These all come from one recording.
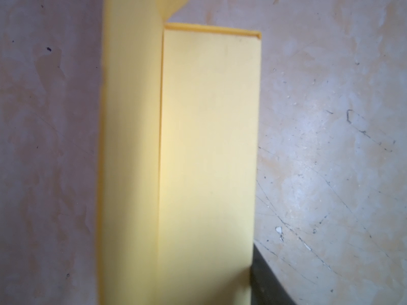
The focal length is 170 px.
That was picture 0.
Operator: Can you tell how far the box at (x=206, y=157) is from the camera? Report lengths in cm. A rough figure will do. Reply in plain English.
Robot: The box at (x=206, y=157) has a depth from the camera of 7 cm.
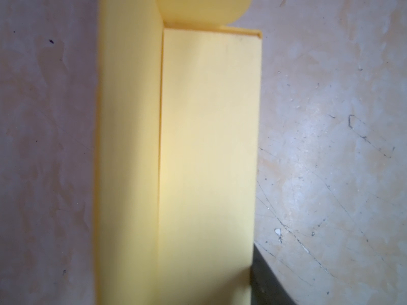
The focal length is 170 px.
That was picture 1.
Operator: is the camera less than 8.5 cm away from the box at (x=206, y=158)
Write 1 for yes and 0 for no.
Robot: 1
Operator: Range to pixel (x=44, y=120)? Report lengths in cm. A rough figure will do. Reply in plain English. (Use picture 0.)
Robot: In camera coordinates, pixel (x=44, y=120) has a depth of 17 cm.
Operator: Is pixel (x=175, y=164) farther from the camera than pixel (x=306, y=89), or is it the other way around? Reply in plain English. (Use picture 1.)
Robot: Of pixel (x=175, y=164) and pixel (x=306, y=89), the one sitting further away is pixel (x=306, y=89).
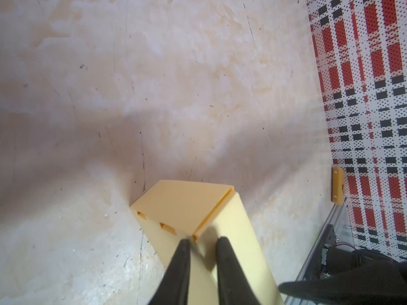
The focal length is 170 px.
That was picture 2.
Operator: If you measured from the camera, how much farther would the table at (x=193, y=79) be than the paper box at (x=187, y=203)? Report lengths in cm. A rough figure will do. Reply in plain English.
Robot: From the viewpoint, the table at (x=193, y=79) is farther than the paper box at (x=187, y=203) by approximately 11 cm.
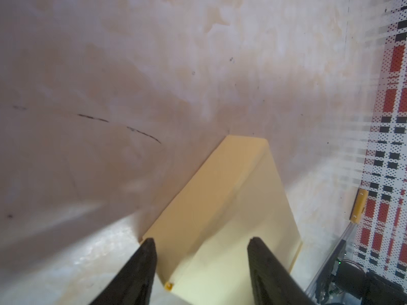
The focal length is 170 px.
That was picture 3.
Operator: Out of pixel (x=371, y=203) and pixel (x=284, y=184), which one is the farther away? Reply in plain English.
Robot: Comparing pixel (x=284, y=184) and pixel (x=371, y=203), the more distant object is pixel (x=371, y=203).
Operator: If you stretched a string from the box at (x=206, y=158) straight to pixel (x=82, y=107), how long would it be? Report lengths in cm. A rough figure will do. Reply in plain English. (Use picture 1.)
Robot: distance from the box at (x=206, y=158) to pixel (x=82, y=107) is roughly 17 cm
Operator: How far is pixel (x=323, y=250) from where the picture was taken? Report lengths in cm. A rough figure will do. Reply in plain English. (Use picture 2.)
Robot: The depth of pixel (x=323, y=250) is 44 cm.
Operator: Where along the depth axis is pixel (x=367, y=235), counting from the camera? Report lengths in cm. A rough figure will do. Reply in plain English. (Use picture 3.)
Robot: Looking through the camera, pixel (x=367, y=235) is about 66 cm away.
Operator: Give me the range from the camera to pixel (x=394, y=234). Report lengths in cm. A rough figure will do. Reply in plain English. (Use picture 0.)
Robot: The distance from the camera to pixel (x=394, y=234) is 17 cm.
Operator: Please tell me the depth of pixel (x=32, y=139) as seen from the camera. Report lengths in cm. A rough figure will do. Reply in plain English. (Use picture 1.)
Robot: The distance from the camera to pixel (x=32, y=139) comes out to 17 cm.
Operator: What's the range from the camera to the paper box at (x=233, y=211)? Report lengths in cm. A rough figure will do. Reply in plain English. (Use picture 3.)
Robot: The camera sees the paper box at (x=233, y=211) at a depth of 11 cm.
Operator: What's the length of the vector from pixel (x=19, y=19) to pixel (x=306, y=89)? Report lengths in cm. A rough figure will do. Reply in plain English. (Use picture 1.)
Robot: Between pixel (x=19, y=19) and pixel (x=306, y=89), the distance is 29 cm.
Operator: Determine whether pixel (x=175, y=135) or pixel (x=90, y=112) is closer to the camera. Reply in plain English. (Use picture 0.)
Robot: Weighing pixel (x=175, y=135) against pixel (x=90, y=112) for camera distance, the nearer is pixel (x=175, y=135).
